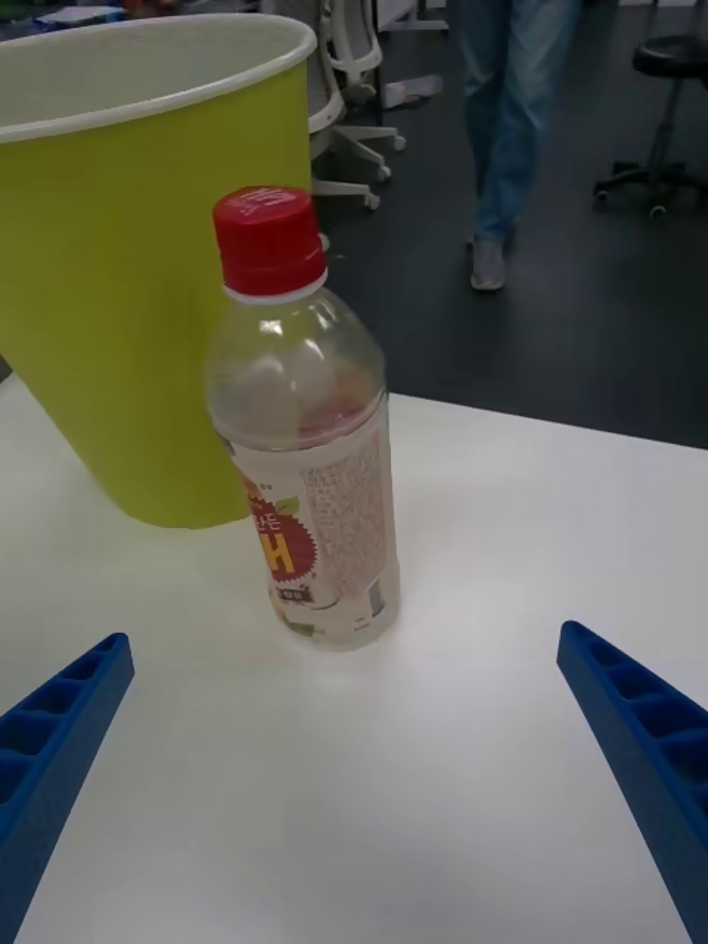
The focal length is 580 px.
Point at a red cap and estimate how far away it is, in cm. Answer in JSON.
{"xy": [258, 241], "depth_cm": 16.0}
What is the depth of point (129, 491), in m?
0.342
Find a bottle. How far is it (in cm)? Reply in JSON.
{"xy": [303, 404], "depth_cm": 18.6}
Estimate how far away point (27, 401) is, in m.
0.466
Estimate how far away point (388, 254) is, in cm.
215.5
